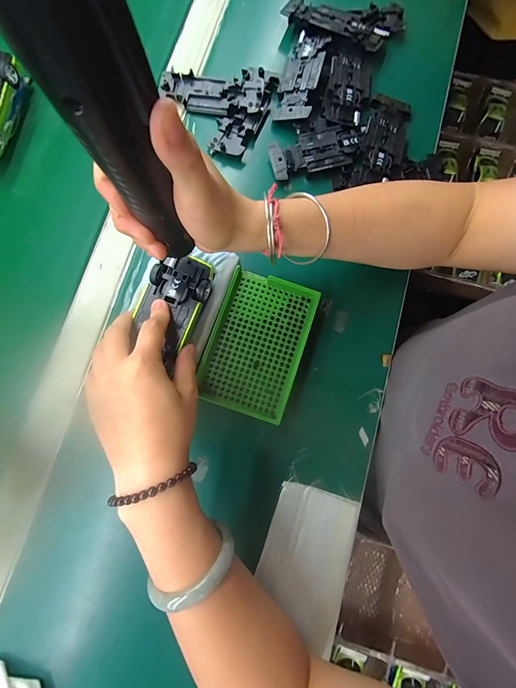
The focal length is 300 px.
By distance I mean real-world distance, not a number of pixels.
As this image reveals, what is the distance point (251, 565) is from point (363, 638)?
0.349m

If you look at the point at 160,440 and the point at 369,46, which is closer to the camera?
the point at 160,440

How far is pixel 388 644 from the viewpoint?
452 mm

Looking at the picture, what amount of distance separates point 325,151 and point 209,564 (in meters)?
0.408

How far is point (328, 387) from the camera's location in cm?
31.8

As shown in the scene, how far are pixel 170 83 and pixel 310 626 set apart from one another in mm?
585

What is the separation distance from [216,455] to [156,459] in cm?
11.1

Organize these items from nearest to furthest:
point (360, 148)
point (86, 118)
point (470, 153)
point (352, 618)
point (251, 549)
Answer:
point (86, 118) < point (251, 549) < point (360, 148) < point (352, 618) < point (470, 153)

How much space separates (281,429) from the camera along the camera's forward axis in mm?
310

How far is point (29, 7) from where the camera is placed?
9.0 centimetres

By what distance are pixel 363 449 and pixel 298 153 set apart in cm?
33.1

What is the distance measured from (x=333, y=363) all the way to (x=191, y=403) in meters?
0.161

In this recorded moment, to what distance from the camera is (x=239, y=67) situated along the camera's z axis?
0.681 metres

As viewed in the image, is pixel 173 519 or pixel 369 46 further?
pixel 369 46

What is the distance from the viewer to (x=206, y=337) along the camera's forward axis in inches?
11.79

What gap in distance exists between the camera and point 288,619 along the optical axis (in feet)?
0.829

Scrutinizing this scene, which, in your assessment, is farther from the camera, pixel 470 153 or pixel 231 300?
pixel 470 153

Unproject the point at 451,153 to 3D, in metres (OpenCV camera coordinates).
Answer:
(0.377, -0.371, 0.594)

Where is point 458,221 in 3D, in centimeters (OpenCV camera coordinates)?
(17.0, -10.4, 25.8)

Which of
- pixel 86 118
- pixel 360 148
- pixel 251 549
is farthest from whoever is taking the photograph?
pixel 360 148

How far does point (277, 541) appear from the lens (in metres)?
0.283

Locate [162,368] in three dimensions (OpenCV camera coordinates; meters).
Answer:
(-0.070, 0.018, 0.223)

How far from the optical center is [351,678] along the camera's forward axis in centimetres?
22.8
